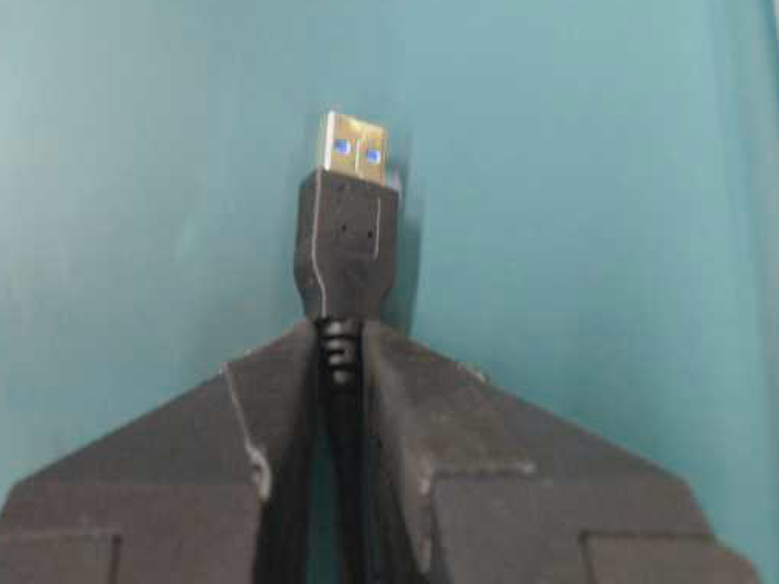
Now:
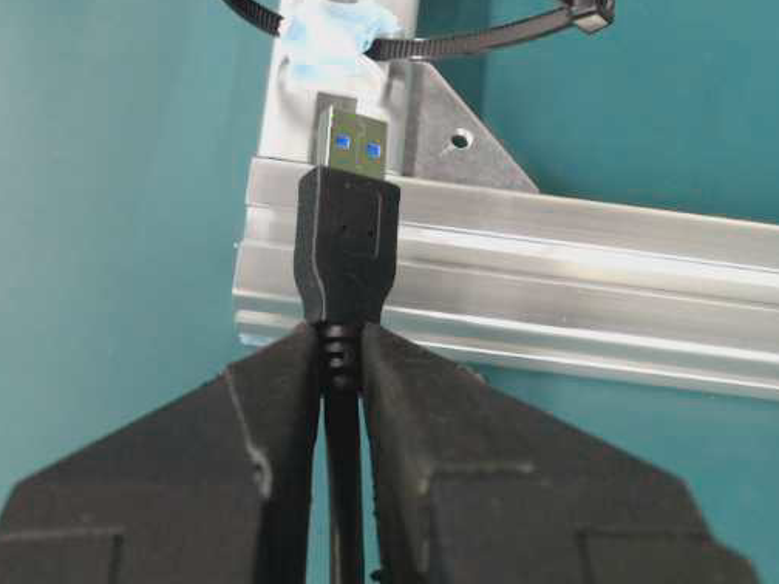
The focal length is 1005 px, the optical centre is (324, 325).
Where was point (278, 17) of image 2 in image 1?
out of view
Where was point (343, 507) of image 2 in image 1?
moved
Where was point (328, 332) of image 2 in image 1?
moved
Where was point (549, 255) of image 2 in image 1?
out of view
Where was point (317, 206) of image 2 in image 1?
moved
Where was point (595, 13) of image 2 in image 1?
out of view
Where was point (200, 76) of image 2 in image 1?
out of view
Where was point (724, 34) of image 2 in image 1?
out of view
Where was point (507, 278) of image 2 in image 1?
out of view
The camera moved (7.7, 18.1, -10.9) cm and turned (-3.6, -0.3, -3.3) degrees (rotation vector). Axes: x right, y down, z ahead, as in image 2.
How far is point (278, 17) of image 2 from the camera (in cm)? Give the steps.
In image 1: out of view, so can't triangulate
Estimated depth ~ 20.0 cm
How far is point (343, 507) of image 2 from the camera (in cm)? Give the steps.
In image 1: it moved, so can't triangulate
Estimated depth ~ 15.8 cm
